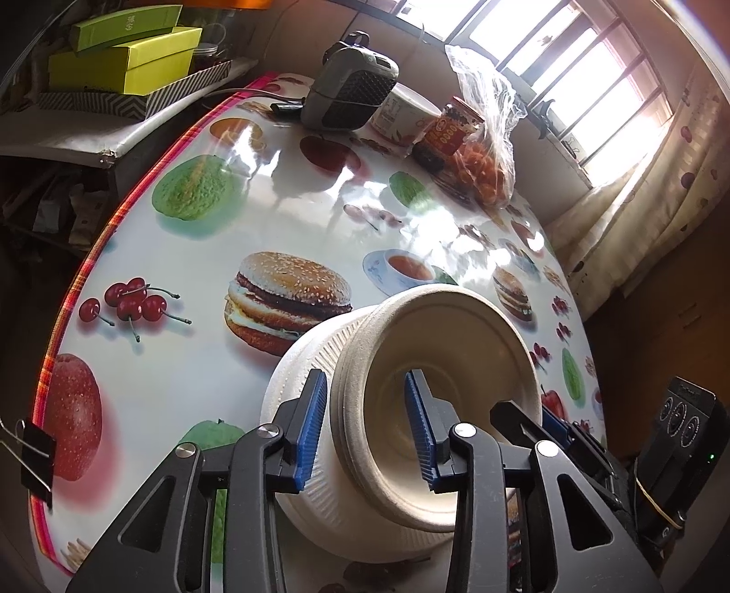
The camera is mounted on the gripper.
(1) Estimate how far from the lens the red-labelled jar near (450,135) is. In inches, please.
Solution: 14.6
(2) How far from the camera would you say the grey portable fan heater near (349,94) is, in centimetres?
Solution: 27.4
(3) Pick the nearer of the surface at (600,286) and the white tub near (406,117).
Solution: white tub near (406,117)
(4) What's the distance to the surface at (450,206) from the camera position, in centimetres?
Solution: 39.3
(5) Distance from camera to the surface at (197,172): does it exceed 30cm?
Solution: no
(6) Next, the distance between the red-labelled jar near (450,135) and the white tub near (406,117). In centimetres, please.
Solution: 7.7
